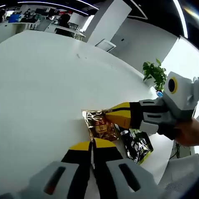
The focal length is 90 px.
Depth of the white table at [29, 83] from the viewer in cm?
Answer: Approx. 13.9 centimetres
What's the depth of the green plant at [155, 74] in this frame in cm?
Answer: Approx. 78.1 centimetres
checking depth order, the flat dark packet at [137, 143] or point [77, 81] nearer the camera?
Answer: The flat dark packet at [137, 143]
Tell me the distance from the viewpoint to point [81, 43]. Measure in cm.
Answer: Approx. 65.9 centimetres
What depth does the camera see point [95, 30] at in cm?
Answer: Approx. 200.9 centimetres
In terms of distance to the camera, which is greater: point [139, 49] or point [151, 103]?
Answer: Point [139, 49]
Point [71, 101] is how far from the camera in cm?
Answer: Approx. 17.3 centimetres
